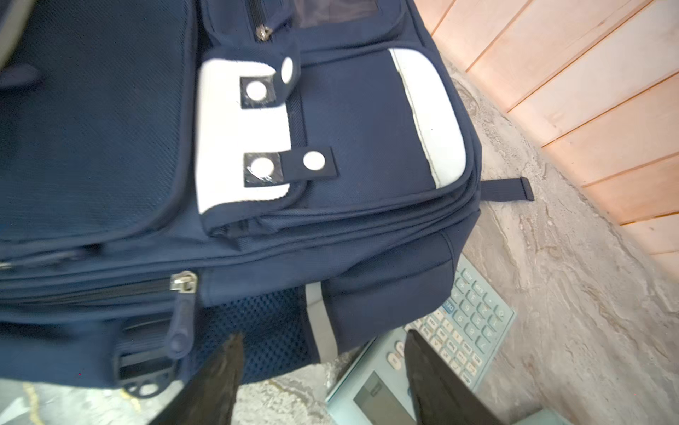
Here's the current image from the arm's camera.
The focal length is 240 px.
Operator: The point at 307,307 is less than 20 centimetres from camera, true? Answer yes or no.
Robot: yes
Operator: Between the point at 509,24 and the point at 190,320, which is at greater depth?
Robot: the point at 509,24
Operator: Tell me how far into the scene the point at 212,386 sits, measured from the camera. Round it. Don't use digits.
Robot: seven centimetres
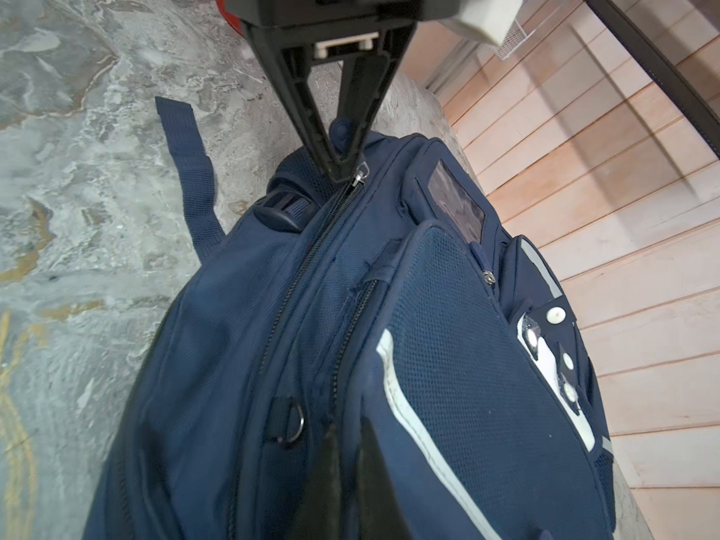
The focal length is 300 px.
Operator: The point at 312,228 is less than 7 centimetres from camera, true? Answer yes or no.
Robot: no
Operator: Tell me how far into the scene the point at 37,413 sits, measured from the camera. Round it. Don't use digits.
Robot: twelve centimetres
